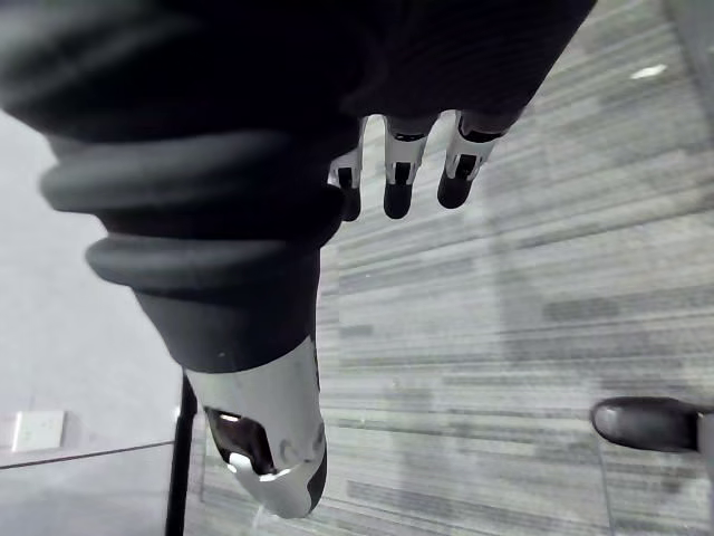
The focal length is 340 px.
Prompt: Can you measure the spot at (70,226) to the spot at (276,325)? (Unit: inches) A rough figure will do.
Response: 42

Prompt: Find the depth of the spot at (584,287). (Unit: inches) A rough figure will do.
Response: 21

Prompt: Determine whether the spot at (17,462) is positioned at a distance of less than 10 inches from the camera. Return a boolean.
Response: False

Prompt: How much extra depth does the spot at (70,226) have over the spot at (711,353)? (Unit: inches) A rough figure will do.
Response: 17

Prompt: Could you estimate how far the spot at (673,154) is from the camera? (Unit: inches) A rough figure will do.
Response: 20

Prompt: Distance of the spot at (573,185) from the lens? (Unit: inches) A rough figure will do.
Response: 22

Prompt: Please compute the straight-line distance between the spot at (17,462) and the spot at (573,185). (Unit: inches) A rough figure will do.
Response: 48

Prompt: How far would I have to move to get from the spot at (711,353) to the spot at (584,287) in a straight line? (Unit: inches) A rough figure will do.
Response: 7

